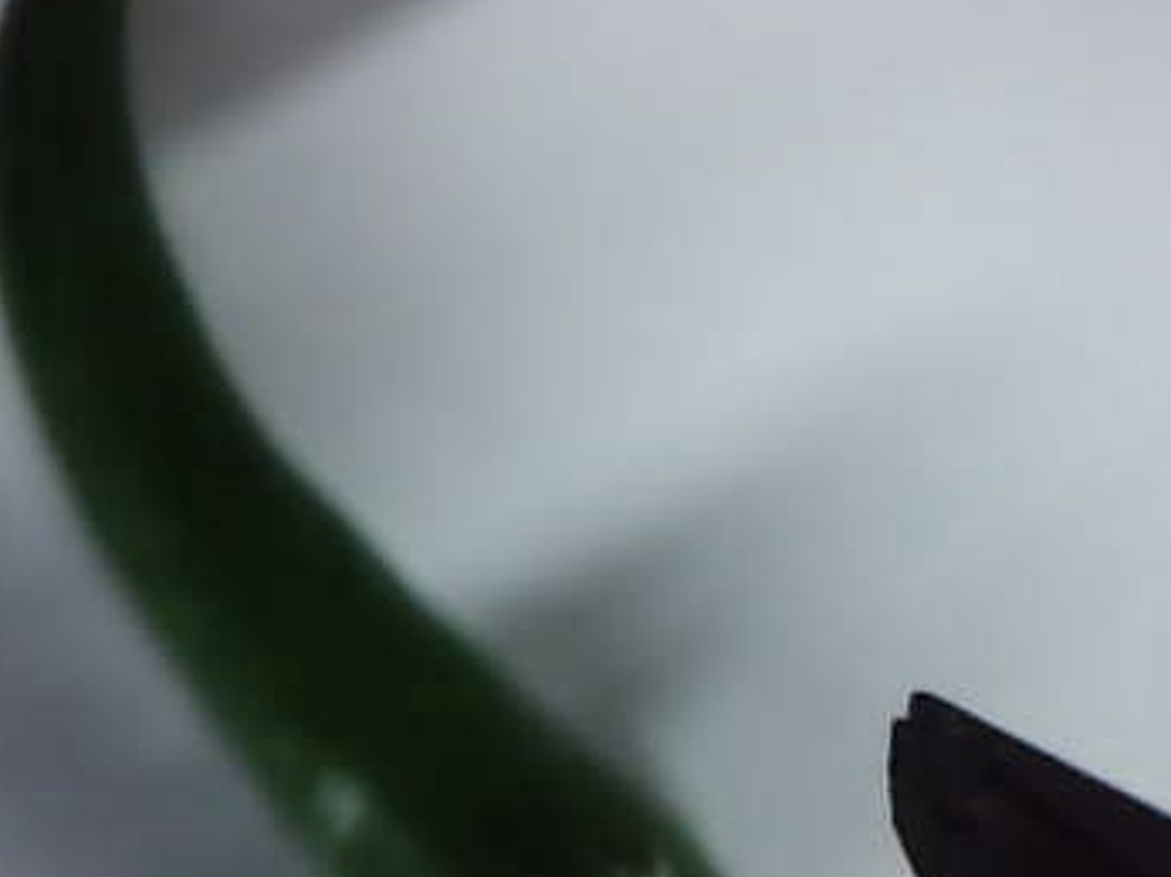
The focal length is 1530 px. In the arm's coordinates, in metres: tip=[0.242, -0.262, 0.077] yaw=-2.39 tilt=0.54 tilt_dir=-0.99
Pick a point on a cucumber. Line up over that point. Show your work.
Cucumber: pixel (326, 611)
Spot straight below the gripper: (355, 746)
Error right in the picture ≈ -0.003 m
Error up in the picture ≈ 0.014 m
Picture right, in the arm's axes = (cos(yaw), sin(yaw)) = (cos(-2.39), sin(-2.39)) = (-0.731, -0.683)
Picture up, in the arm's axes = (-sin(yaw), cos(yaw)) = (0.683, -0.731)
Move = error right · picture right + error up · picture up = -0.003 · (-0.731, -0.683) + 0.014 · (0.683, -0.731) = (0.012, -0.008) m
New position = tip + move = (0.242, -0.262) + (0.012, -0.008) = (0.254, -0.270) m
Distance to move = √(0.012² + (-0.008)²) = 0.014 m
Lined up already (within 0.02 m)? 0.014 < 0.02, so yes
